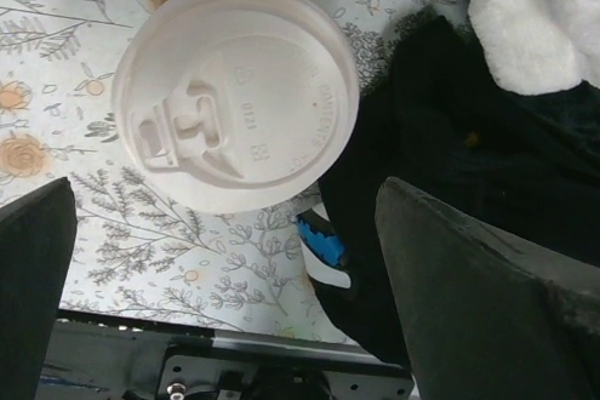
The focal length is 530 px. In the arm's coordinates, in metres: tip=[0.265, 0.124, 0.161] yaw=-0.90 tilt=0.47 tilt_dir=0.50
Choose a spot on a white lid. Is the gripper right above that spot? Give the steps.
White lid: at (235, 84)
Spot straight below the gripper: (216, 130)
Gap right in the picture ≈ 0.007 m
Gap up in the picture ≈ 0.017 m
Picture right, in the arm's axes = (cos(yaw), sin(yaw)) = (cos(-0.90), sin(-0.90)) = (0.622, -0.783)
Picture up, in the arm's axes = (-sin(yaw), cos(yaw)) = (0.783, 0.622)
Move = gap right × picture right + gap up × picture up = 0.007 × (0.622, -0.783) + 0.017 × (0.783, 0.622) = (0.018, 0.005) m
New position = tip + move = (0.265, 0.124) + (0.018, 0.005) = (0.283, 0.129) m
Length of the move = √(0.018² + 0.005²) = 0.019 m
Lined up (within 0.02 m)? 0.019 < 0.02, so yes
